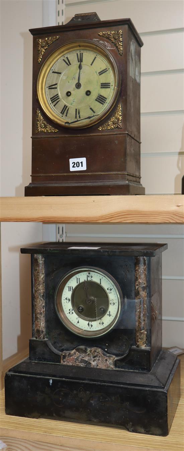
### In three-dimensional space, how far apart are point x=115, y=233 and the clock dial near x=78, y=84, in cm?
That's roughly 43.0 cm.

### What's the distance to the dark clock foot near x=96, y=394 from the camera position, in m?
It's roughly 1.119 m from the lens.

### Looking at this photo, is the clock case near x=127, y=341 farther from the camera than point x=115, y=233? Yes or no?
No.

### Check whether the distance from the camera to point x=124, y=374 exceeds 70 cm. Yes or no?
Yes.

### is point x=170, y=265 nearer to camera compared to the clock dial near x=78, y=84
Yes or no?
No.

